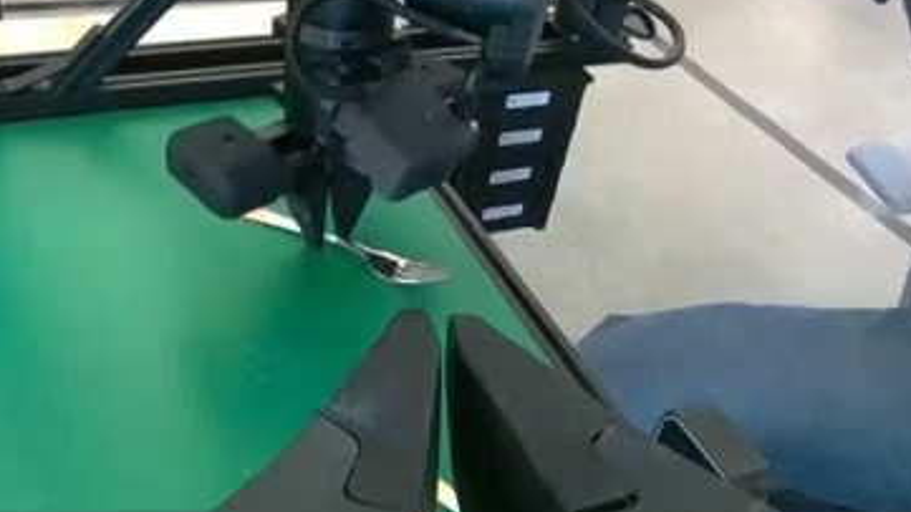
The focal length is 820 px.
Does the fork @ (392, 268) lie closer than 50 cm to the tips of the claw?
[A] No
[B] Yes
[B] Yes
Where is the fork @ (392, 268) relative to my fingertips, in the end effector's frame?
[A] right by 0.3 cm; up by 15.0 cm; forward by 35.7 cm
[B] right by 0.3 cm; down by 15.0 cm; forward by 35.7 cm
[B] right by 0.3 cm; down by 15.0 cm; forward by 35.7 cm
